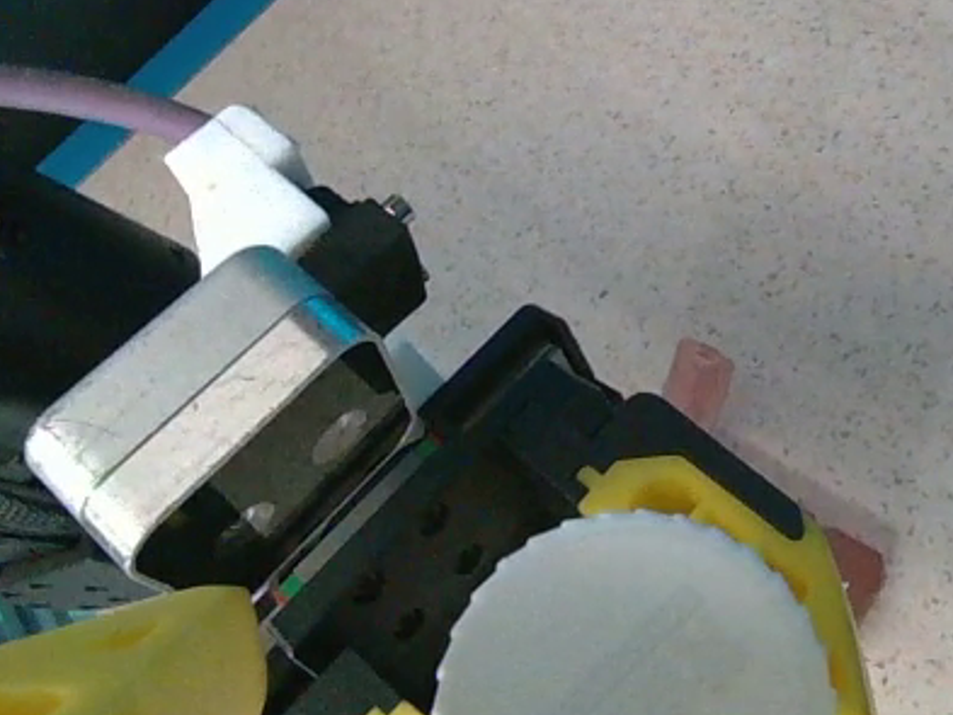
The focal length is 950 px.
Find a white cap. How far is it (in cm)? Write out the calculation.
Pixel: (638, 701)
Endpoints: (440, 683), (828, 683)
Size in pixels = 828 - 440 = 388 px
True size: about 3.8 cm
Depth = focal length * true size / size in pixels = 950 * 3.8 / 388 = 9.3 cm
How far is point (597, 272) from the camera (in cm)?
48.7
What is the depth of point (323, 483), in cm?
14.4
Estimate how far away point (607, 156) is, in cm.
52.1
